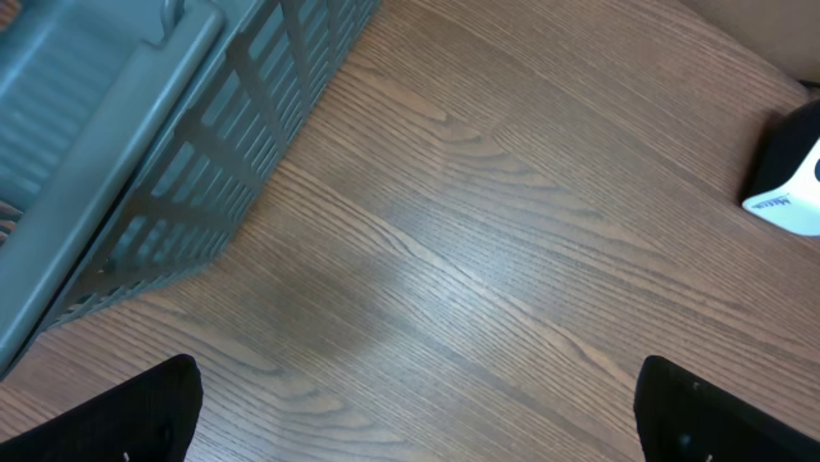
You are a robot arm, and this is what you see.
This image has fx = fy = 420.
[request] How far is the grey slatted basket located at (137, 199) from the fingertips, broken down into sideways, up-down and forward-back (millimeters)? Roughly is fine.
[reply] left 102 millimeters, up 15 millimeters, forward 73 millimeters
